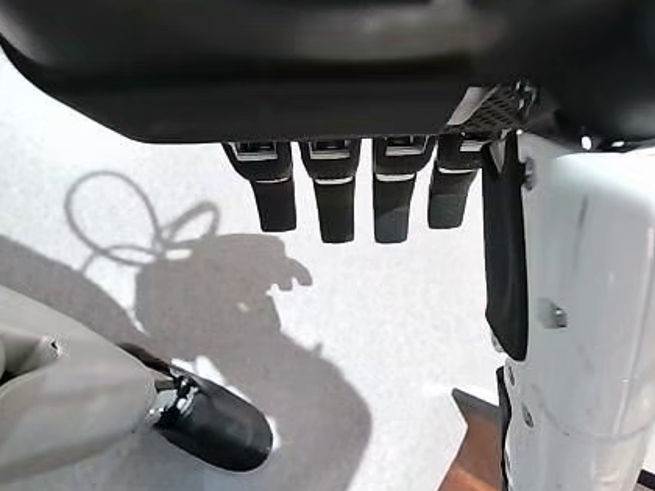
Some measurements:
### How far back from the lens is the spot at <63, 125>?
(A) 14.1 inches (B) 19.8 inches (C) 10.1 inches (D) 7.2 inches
(B) 19.8 inches

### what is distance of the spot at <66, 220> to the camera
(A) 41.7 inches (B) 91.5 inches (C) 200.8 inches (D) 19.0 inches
(D) 19.0 inches

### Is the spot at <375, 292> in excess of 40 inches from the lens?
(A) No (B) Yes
(A) No

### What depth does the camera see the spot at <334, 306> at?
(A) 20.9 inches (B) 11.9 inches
(A) 20.9 inches

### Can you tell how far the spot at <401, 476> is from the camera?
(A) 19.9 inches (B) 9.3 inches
(A) 19.9 inches

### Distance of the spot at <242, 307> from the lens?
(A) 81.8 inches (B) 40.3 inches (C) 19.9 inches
(C) 19.9 inches

